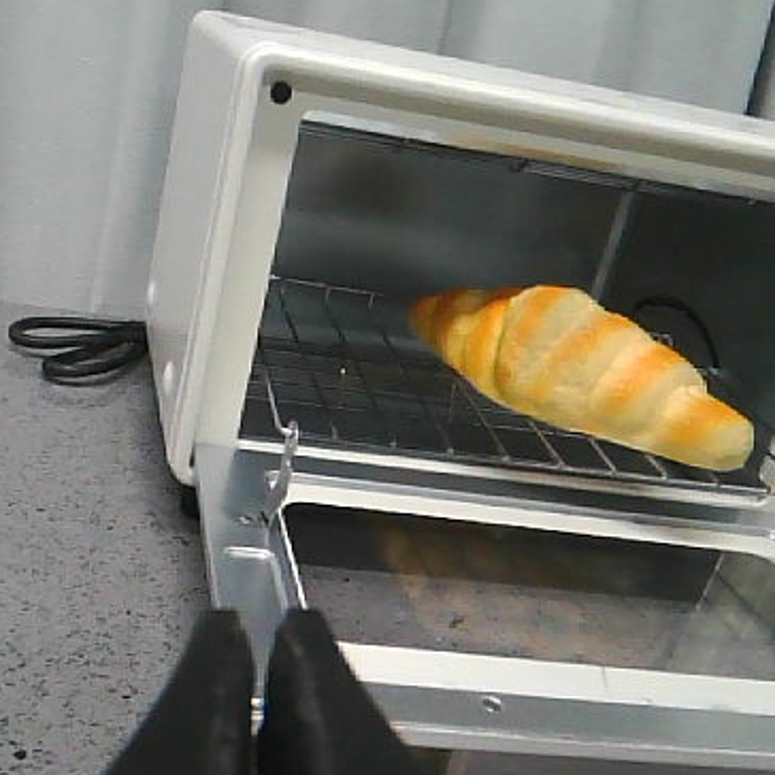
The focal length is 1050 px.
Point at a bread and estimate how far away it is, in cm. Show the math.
Position in the image: (541, 350)
Opposite edges: (415, 307), (743, 416)
Size in pixels = sqrt((743 - 415)^2 + (416 - 307)^2) = 346 px
Real size ≈ 14.9 cm
Depth = focal length * real size / size in pixels = 1050 * 14.9 / 346 = 45.2 cm
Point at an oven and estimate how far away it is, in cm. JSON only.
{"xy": [597, 622], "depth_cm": 44.4}
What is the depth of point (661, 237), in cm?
60.4
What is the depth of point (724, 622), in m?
0.466
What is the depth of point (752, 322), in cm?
52.4
